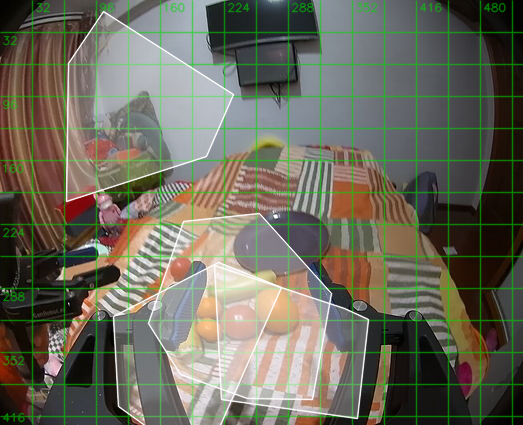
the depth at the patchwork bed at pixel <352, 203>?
49.1 centimetres
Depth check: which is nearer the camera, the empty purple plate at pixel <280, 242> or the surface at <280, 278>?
The surface at <280, 278>
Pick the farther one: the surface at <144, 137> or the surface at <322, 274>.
The surface at <144, 137>
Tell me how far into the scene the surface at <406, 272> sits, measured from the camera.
27.1 centimetres
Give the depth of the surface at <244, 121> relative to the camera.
134.3 centimetres
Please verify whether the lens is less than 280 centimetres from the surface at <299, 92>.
Yep
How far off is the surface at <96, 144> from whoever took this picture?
126.0 centimetres
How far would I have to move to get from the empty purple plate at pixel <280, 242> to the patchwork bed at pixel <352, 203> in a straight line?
23.9 centimetres
